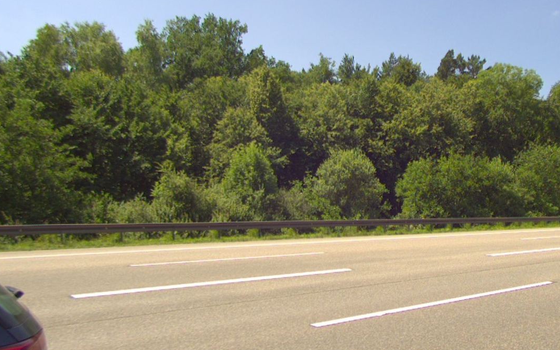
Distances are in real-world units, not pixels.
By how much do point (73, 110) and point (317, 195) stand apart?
16.2 metres

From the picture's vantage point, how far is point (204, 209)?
27.2 m

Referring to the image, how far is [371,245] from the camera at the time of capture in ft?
62.1

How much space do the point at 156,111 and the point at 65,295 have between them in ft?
98.2

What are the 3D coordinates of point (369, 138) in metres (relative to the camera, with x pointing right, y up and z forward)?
(7.98, 3.13, 46.06)

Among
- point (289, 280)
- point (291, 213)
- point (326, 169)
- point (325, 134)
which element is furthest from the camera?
point (325, 134)

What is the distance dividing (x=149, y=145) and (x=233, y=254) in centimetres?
2294

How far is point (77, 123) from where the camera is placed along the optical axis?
110 ft

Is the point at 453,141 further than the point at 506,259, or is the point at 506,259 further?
the point at 453,141

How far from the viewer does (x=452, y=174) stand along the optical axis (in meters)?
39.3

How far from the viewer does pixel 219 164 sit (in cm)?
3811

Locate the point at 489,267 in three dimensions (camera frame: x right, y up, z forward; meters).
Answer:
(5.06, -2.15, 12.08)

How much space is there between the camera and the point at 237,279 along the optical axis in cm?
1042

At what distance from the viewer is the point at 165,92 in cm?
4196

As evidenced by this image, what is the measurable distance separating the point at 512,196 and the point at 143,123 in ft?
102

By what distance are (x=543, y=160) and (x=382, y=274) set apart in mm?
43030

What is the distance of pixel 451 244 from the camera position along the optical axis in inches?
760

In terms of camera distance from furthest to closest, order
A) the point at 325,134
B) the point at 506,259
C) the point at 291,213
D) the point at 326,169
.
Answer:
1. the point at 325,134
2. the point at 326,169
3. the point at 291,213
4. the point at 506,259

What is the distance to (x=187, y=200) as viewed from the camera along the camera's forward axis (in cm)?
2670

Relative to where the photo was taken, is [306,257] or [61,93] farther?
[61,93]

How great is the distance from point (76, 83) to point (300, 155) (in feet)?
57.3

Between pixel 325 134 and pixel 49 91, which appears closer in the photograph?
pixel 49 91

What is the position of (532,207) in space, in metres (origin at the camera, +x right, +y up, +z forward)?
(22.76, -2.78, 44.89)
